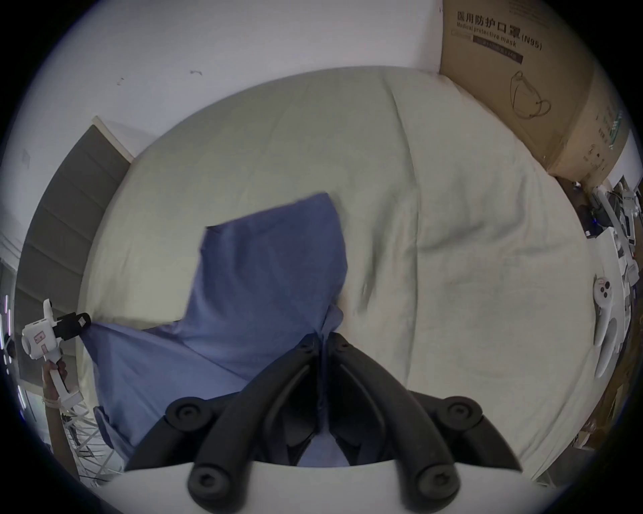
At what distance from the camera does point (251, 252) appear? 19.4 centimeters.
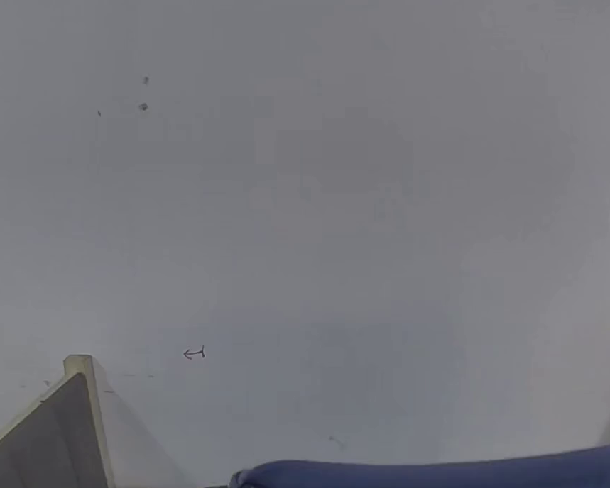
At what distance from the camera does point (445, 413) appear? 87.2 centimeters.
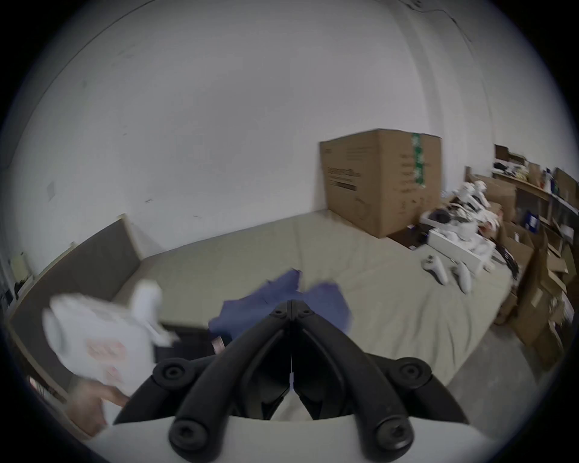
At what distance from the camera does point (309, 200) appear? 123.2 centimeters.
